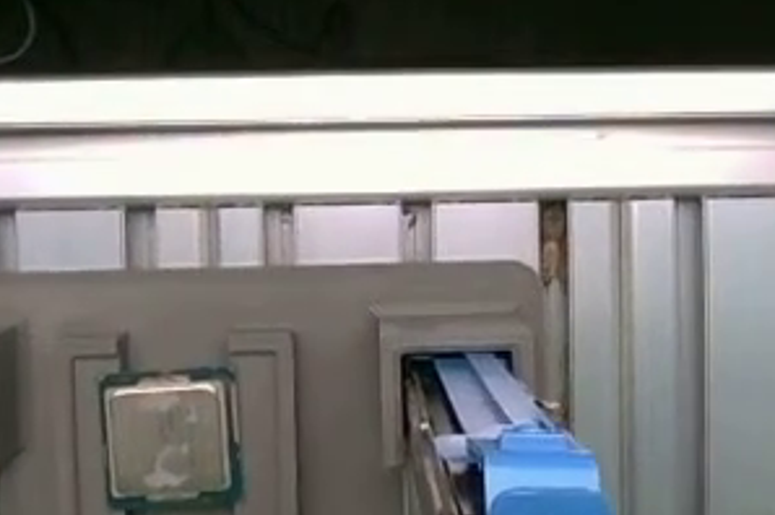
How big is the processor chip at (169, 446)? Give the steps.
True size ≈ 3.5 cm
Edges: (166, 376), (172, 503)
Apparent size = √((172 - 166)² + (503 - 376)²) = 127 px
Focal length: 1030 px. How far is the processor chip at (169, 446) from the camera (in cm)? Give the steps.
Depth = focal length · true size / apparent size = 1030 · 3.5 / 127 = 28.4 cm
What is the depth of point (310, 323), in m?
0.289
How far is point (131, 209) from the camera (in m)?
0.295
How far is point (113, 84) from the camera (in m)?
0.292
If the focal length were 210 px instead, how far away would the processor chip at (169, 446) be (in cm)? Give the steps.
Depth = focal length · true size / apparent size = 210 · 3.5 / 127 = 5.8 cm
